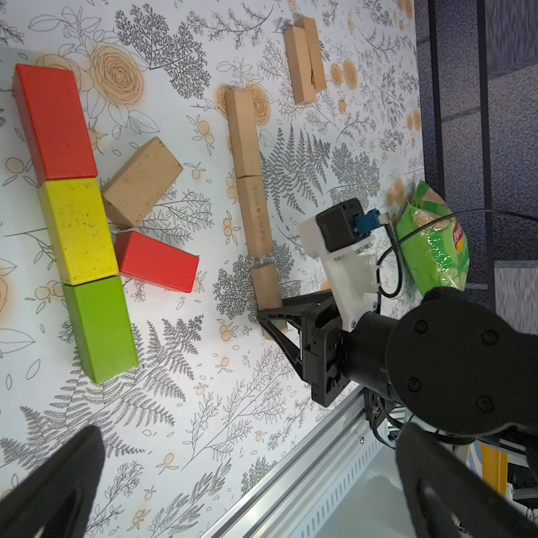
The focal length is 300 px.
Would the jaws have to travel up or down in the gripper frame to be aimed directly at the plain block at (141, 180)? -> Up.
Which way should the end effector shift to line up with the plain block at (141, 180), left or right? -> Left.
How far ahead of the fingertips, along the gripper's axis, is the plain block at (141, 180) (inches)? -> About 6.0 inches.
